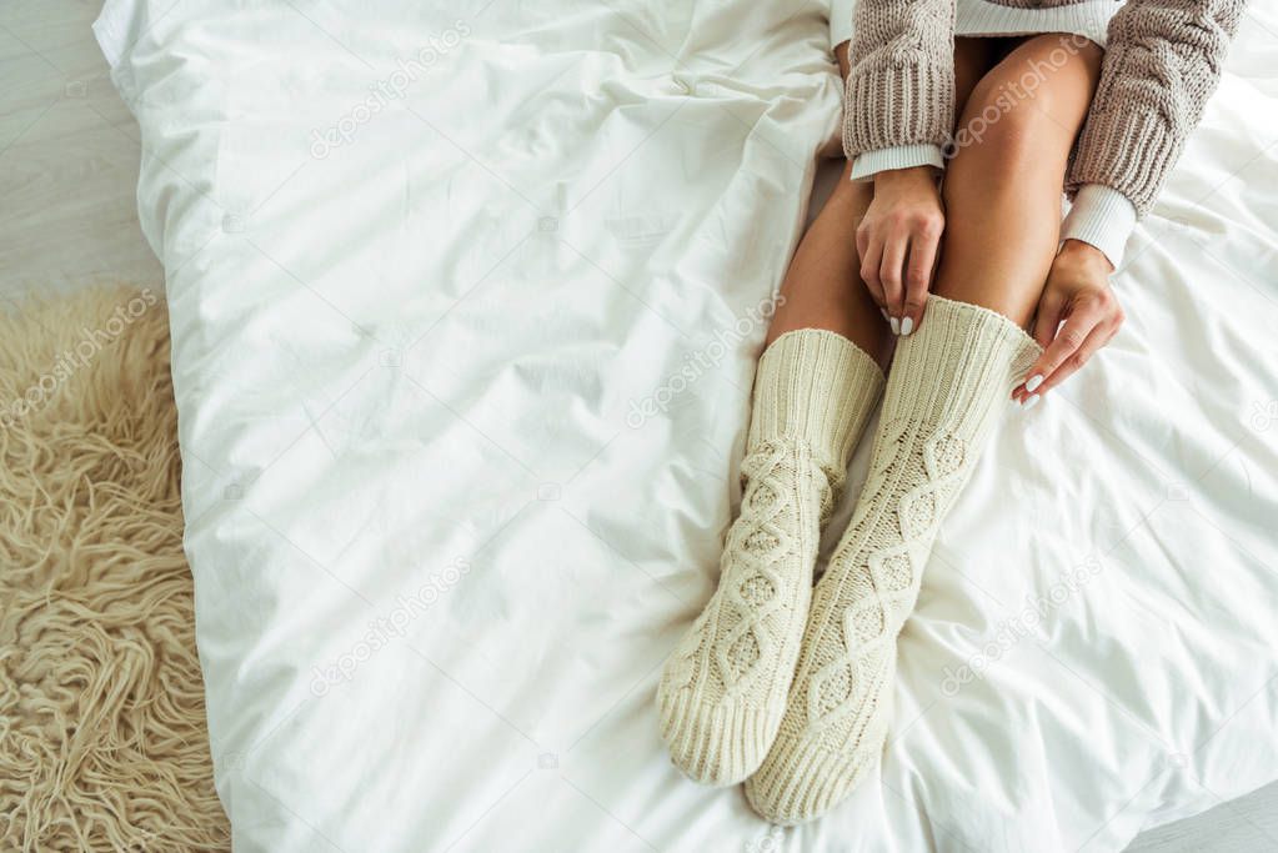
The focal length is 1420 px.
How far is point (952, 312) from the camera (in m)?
1.250
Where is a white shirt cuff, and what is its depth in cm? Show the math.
Pixel: (896, 160)
Edges: (852, 166), (941, 152)
Size in the image = sqrt((941 - 852)^2 + (166 - 152)^2) = 90 px
Real size: about 8.4 cm
Depth = focal length * real size / size in the image = 1420 * 8.4 / 90 = 132.5 cm
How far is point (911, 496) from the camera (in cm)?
122.1
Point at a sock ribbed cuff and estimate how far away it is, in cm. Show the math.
Pixel: (957, 362)
Edges: (885, 401), (1023, 331)
Size in the image = sqrt((1023 - 885)^2 + (401 - 331)^2) = 155 px
Real size: about 13.6 cm
Depth = focal length * real size / size in the image = 1420 * 13.6 / 155 = 124.6 cm
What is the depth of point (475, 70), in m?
1.509
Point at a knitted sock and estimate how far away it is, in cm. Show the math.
Pixel: (887, 553)
Edges: (787, 821), (980, 307)
Size in the image = sqrt((980 - 787)^2 + (821 - 307)^2) = 549 px
Real size: about 46.6 cm
Depth = focal length * real size / size in the image = 1420 * 46.6 / 549 = 120.5 cm
